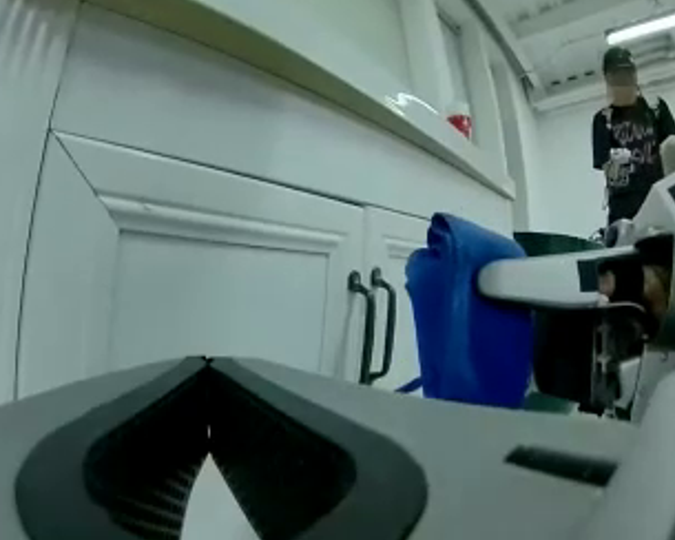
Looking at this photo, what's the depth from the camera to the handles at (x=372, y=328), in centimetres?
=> I'd say 34.6 centimetres.
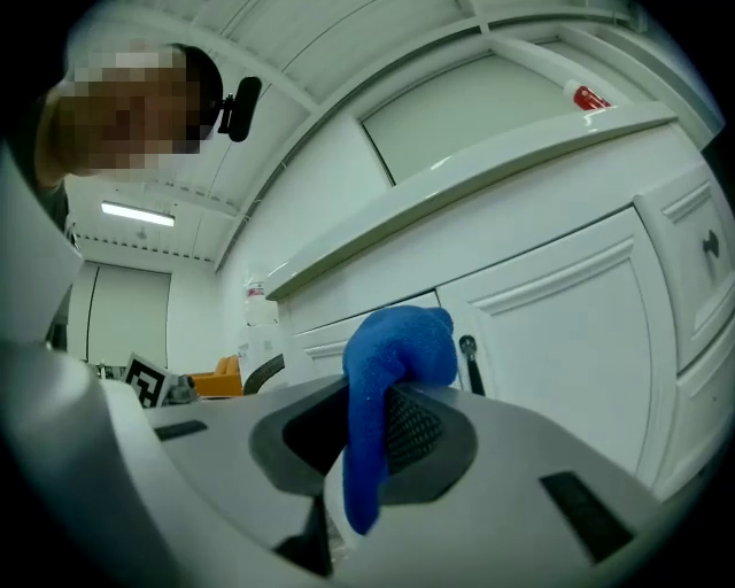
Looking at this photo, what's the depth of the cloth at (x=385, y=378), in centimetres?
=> I'd say 8.2 centimetres.
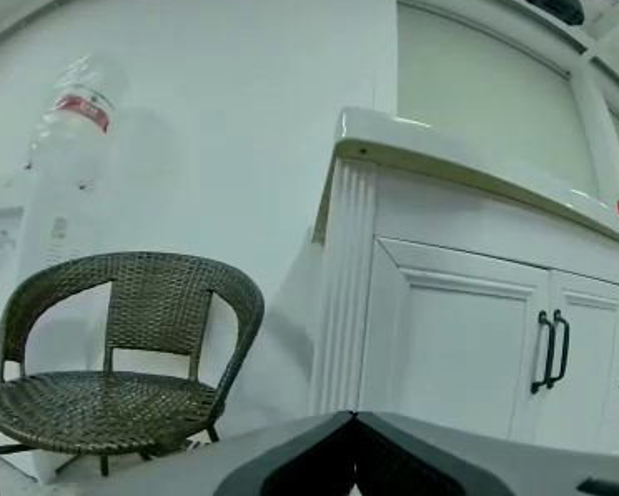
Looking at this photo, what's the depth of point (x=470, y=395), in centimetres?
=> I'd say 24.6 centimetres.
